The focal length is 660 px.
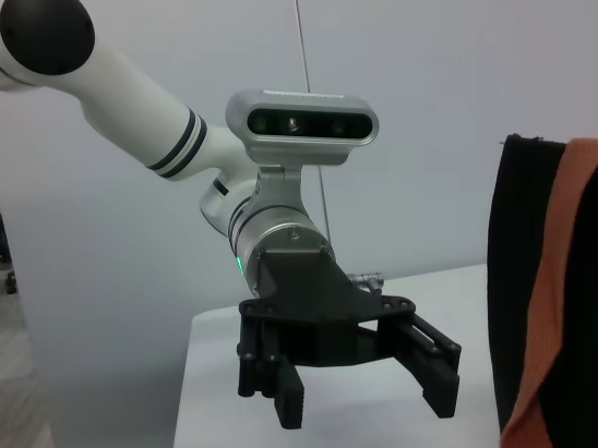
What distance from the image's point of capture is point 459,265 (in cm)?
87.7

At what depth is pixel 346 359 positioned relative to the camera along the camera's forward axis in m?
0.33

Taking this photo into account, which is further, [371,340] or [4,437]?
[4,437]

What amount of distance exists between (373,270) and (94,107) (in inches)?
19.14

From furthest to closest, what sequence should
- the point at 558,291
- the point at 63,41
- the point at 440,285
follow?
the point at 440,285 > the point at 63,41 > the point at 558,291

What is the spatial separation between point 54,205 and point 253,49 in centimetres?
30.5

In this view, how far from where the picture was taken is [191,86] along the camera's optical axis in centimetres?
79.7

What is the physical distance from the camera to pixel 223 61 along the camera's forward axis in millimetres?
797

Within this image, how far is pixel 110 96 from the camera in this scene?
465mm

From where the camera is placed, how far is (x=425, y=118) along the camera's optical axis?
2.751ft

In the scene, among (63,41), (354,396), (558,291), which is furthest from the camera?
(354,396)

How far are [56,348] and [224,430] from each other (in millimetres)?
418

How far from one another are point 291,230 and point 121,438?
560 millimetres

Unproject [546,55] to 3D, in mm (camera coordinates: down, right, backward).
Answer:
(-213, 310, -842)

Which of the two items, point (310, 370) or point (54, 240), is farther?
point (54, 240)

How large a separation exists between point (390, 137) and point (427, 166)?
0.06 meters

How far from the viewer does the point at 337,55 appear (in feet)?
2.67

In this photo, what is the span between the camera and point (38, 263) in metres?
0.81

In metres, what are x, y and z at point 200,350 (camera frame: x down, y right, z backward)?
(0.129, -0.101, -0.672)

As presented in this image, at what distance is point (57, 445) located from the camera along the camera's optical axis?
0.84m

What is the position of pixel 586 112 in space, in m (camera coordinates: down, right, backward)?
(-0.143, 0.369, -0.860)

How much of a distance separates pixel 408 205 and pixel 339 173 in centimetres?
10.0
